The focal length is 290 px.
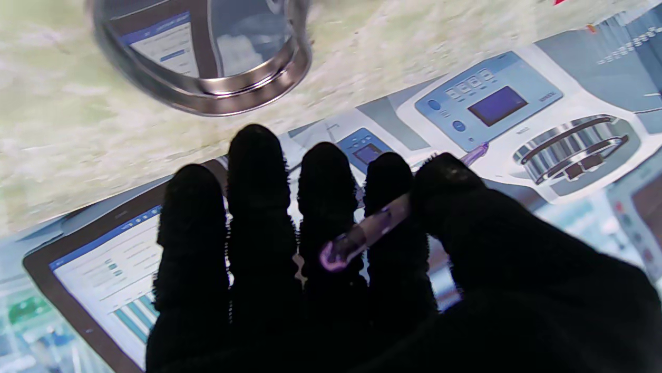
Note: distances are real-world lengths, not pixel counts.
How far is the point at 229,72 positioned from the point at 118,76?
0.263 ft

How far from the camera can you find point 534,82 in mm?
684

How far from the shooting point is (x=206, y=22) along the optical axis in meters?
0.18

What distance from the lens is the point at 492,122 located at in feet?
2.10

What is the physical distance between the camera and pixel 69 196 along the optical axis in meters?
0.36

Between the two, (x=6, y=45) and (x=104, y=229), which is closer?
(x=6, y=45)

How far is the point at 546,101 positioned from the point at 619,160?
0.762 ft

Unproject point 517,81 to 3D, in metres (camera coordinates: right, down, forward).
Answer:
(0.442, -0.248, 0.677)

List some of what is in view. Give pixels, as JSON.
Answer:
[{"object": "glass rod", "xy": [364, 235]}]

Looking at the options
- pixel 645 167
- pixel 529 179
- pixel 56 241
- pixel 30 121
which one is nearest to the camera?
pixel 30 121

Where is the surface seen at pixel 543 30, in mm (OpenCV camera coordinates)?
(436, -320, 586)

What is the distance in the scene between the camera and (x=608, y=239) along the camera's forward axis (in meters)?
0.63

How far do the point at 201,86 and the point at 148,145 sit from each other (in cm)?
13.1

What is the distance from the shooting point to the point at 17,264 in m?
0.48

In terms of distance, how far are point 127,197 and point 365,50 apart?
1.586 ft

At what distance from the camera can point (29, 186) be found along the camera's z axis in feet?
0.97

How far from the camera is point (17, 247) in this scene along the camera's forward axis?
48.2cm
